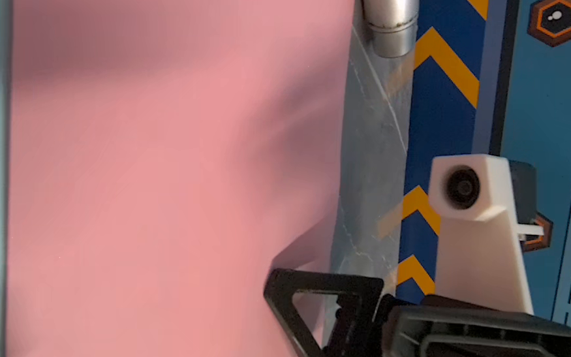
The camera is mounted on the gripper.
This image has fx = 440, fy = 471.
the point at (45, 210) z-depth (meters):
0.102
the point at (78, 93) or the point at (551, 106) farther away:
point at (551, 106)
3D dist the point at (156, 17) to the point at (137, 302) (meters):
0.082
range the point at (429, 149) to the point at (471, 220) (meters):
0.281
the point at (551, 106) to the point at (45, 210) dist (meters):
0.474
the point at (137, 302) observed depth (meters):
0.136
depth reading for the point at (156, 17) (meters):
0.122
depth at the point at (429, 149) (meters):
0.515
